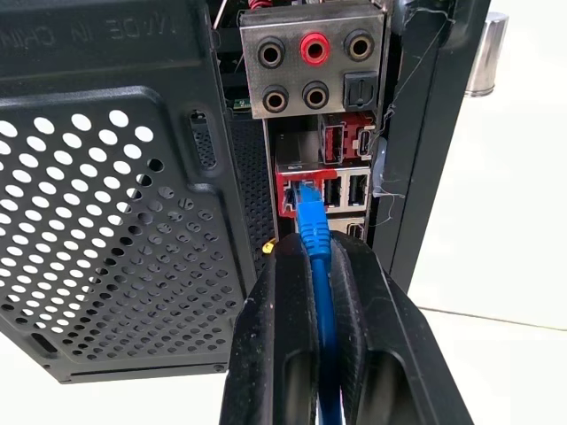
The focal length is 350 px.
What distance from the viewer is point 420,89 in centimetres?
9.9

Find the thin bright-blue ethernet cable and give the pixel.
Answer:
[314,243]

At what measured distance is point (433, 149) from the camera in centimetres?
11.2

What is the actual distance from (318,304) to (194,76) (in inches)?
2.66

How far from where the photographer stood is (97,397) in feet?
0.66

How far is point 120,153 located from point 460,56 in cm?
10.2

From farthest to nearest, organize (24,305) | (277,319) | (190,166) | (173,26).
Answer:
(24,305)
(190,166)
(173,26)
(277,319)

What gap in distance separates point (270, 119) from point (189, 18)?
0.05 metres

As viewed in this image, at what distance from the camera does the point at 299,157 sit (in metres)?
0.12

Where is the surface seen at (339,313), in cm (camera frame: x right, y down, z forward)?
(1.2, 2.0, 7.0)

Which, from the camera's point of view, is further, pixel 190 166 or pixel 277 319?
pixel 190 166

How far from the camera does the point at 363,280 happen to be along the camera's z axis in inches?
2.64

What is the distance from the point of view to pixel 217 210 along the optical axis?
4.84 inches

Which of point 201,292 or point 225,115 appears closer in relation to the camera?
point 225,115

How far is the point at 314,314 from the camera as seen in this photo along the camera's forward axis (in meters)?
0.06

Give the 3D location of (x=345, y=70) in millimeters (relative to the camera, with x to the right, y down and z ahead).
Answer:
(19, -41, 99)

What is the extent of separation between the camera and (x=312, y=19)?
9.3 centimetres

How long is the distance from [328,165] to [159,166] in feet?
0.18
